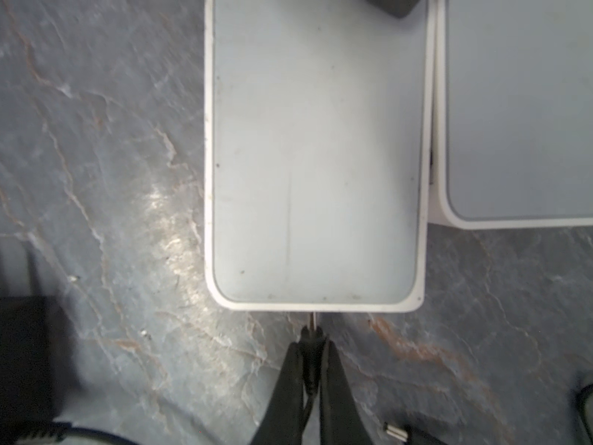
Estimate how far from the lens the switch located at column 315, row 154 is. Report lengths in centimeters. 7.9
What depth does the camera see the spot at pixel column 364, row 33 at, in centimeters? 7.4
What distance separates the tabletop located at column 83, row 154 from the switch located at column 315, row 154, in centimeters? 9.1
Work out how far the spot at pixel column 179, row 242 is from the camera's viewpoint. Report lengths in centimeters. 10.2
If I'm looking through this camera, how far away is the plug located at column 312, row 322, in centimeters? 10.1
